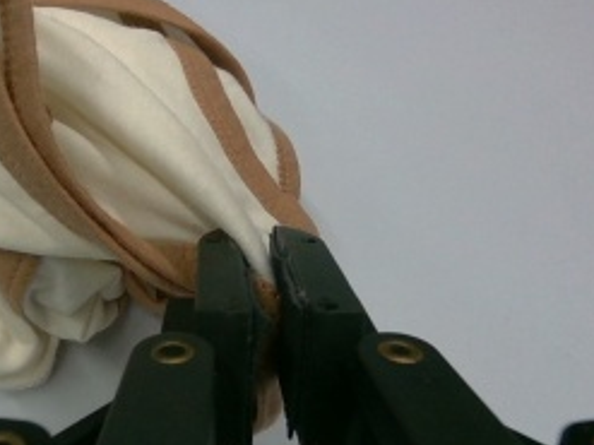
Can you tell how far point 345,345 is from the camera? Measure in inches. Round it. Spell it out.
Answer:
Three inches.
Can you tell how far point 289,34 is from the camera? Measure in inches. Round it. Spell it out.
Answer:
Ten inches.
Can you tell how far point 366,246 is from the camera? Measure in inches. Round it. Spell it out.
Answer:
Seven inches.
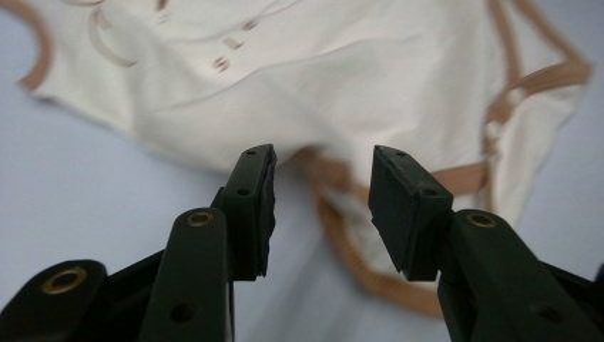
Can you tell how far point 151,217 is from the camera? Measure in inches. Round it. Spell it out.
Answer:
Six inches.
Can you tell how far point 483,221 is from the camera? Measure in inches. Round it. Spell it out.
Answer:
Three inches.
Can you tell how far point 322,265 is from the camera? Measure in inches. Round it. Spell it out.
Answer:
Six inches.
